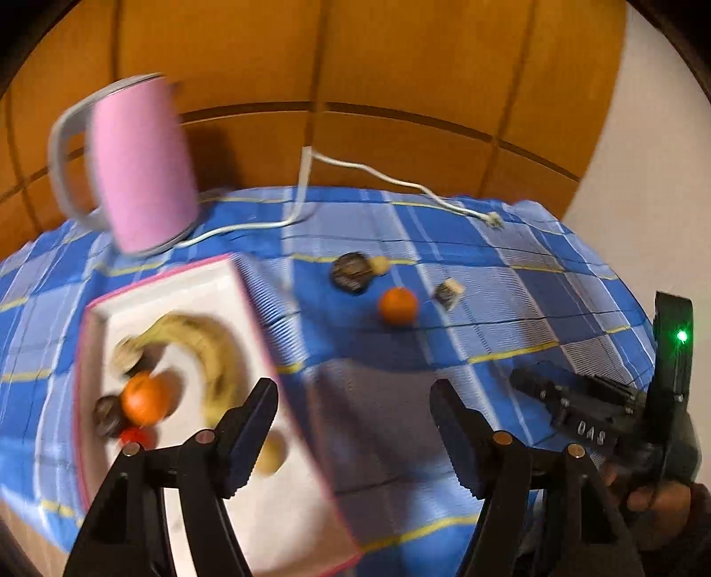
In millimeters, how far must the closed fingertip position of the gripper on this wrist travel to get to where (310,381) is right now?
95

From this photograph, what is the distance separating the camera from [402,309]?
258 millimetres

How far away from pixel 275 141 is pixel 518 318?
0.473 metres

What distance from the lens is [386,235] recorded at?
38.5 centimetres

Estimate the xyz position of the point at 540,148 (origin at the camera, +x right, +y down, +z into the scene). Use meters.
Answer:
(0.446, -0.386, 0.452)

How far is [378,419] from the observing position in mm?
198

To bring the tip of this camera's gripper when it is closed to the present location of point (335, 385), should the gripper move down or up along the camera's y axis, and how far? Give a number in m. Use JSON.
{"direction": "down", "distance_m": 0.024}

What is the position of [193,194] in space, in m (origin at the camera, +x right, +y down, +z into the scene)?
(-0.223, -0.161, 0.311)

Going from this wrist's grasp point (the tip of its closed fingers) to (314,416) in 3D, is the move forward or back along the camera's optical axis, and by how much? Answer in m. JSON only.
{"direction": "forward", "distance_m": 0.068}

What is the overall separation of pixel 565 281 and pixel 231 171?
0.654 meters

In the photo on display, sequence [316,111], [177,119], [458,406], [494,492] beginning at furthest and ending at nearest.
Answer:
1. [316,111]
2. [177,119]
3. [458,406]
4. [494,492]

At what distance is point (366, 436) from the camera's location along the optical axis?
190mm

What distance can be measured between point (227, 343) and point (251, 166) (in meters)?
0.366

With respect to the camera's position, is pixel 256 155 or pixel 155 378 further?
pixel 256 155

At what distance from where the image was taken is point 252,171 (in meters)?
0.427

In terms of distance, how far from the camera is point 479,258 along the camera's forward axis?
1.269 feet

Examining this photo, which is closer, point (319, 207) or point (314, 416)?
point (314, 416)

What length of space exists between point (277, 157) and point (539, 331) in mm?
501

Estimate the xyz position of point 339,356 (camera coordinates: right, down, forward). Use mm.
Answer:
(-11, 37, 213)

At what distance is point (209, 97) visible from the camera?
29.9 cm

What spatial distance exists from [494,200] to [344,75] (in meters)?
0.440

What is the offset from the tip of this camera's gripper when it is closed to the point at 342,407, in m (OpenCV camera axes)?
(-0.008, 0.040, 0.068)

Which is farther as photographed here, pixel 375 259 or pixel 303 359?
pixel 375 259

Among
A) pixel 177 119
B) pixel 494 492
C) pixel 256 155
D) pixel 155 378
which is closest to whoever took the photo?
pixel 494 492

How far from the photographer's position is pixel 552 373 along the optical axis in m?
0.186

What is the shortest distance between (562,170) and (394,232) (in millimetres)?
581

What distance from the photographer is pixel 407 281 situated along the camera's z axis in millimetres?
327
